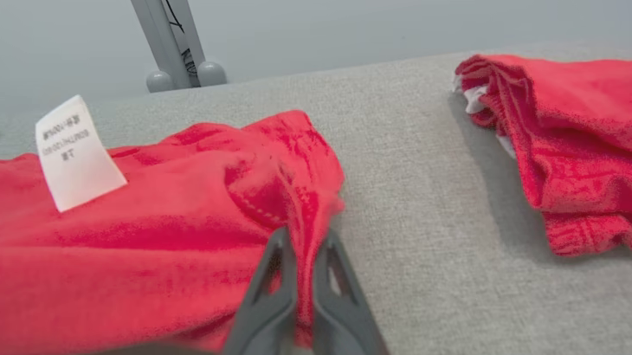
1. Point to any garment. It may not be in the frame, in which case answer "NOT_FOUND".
(15, 274)
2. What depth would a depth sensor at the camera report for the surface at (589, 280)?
It's about 175 mm away.
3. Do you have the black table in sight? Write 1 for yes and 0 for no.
0
